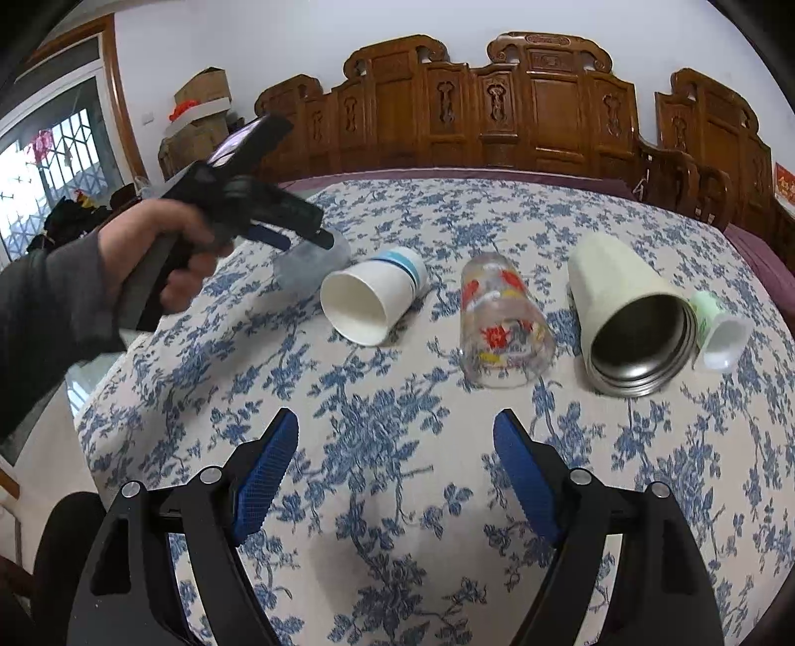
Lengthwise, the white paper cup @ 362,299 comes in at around ten centimetres.
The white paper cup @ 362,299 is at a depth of twenty-five centimetres.
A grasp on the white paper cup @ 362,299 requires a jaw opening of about six centimetres.
